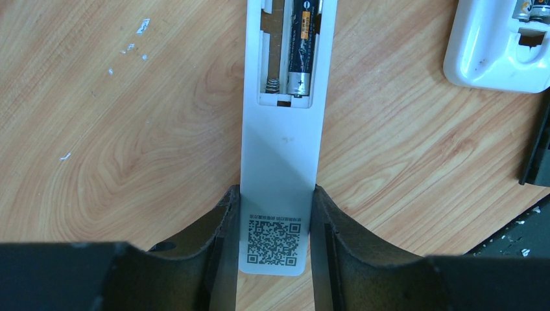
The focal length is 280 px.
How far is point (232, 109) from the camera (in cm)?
14.0
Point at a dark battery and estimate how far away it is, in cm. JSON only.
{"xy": [308, 13], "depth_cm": 10.9}
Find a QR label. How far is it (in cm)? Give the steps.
Location: (274, 236)
Edges: (248, 239), (298, 242)
Size in the image = √((298 − 248)² + (242 − 239)²) = 50 px
True size ≈ 2.5 cm
Depth = focal length × true size / size in the image = 280 × 2.5 / 50 = 14.0 cm
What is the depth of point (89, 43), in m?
0.131
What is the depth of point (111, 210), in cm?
15.4
